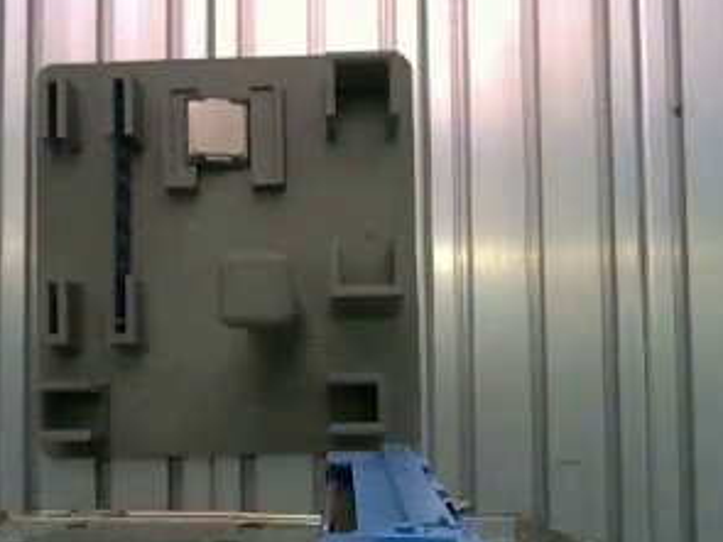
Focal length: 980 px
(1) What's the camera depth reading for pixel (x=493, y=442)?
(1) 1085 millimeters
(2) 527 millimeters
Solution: (2) 527 millimeters
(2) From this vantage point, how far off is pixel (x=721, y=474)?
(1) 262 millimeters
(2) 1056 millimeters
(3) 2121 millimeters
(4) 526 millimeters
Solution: (4) 526 millimeters
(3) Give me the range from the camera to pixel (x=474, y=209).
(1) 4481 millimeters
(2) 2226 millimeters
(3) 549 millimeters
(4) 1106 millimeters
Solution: (3) 549 millimeters
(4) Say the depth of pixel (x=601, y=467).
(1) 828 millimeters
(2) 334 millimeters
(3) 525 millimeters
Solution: (3) 525 millimeters
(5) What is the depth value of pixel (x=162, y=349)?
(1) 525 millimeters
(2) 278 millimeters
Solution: (1) 525 millimeters
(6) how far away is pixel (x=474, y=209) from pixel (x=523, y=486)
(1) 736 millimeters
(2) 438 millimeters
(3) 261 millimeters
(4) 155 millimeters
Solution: (4) 155 millimeters
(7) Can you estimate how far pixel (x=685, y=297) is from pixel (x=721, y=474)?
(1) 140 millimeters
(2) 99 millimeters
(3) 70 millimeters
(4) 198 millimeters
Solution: (2) 99 millimeters
